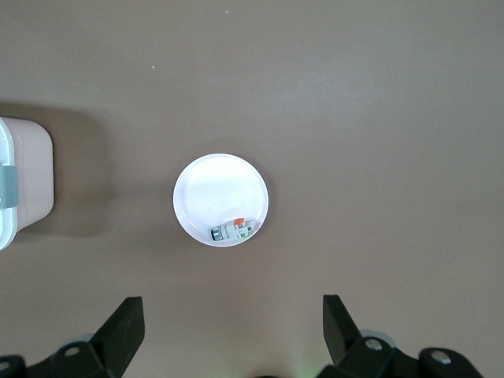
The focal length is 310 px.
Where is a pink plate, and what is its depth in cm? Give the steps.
Pixel: (213, 190)
Edge pixels: (173, 200), (268, 200)
Apparent size = 268 − 173 = 95 px
Real size ≈ 18.3 cm
Depth = focal length × real size / apparent size = 310 × 18.3 / 95 = 59.7 cm
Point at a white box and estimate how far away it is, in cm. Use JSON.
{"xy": [28, 177], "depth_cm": 51.6}
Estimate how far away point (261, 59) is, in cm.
55.5
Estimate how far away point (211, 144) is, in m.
0.59
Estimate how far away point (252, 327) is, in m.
0.65
